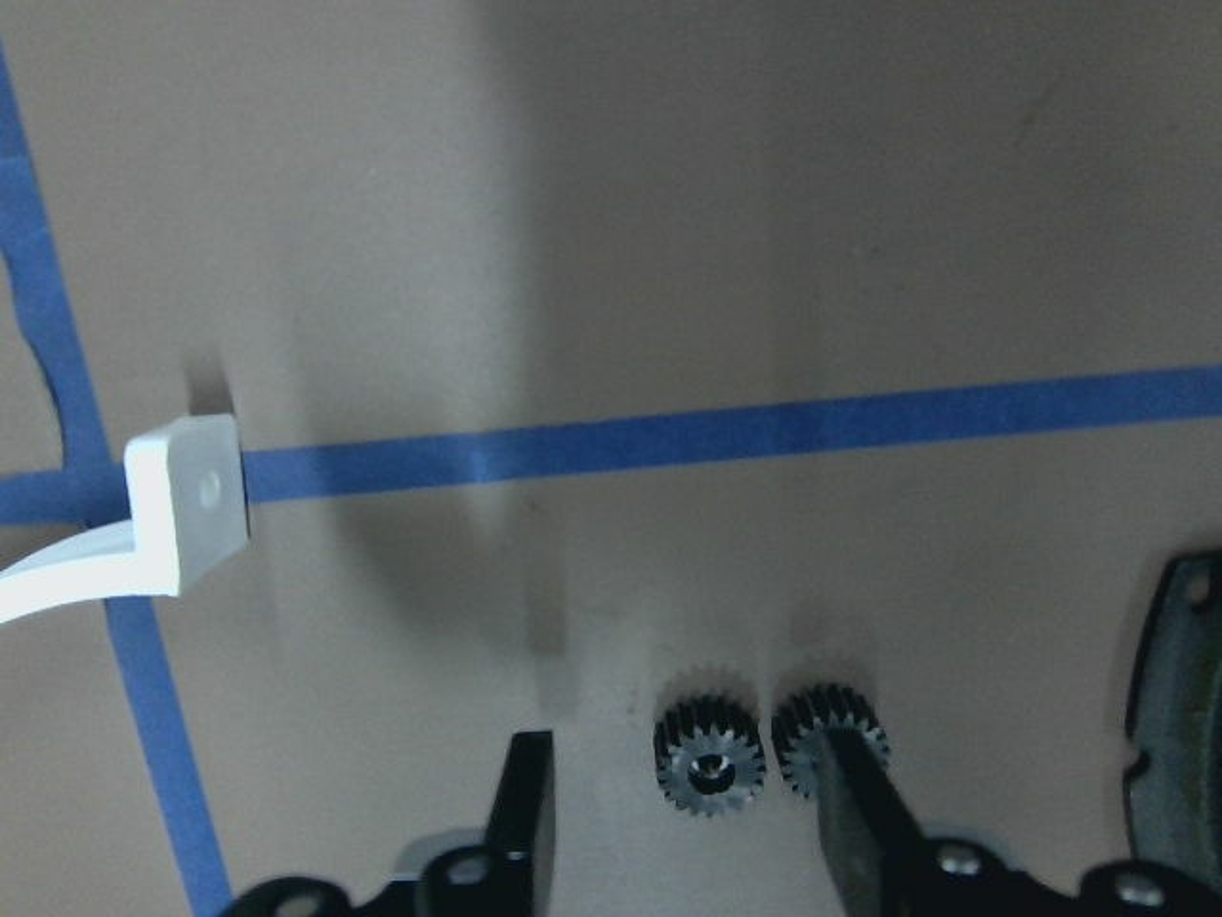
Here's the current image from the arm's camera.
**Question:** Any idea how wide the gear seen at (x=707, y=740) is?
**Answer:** To fit around the gear seen at (x=707, y=740), the fingers should spread 2.2 centimetres.

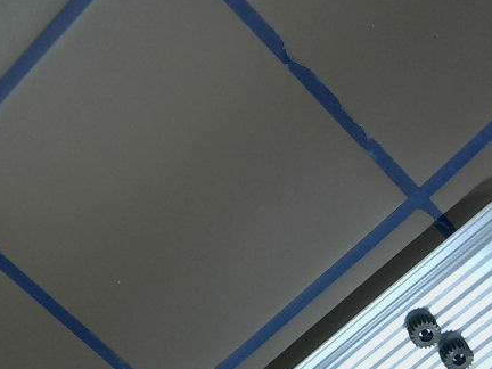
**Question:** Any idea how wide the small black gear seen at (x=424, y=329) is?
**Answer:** To fit around the small black gear seen at (x=424, y=329), the fingers should spread 2.0 centimetres.

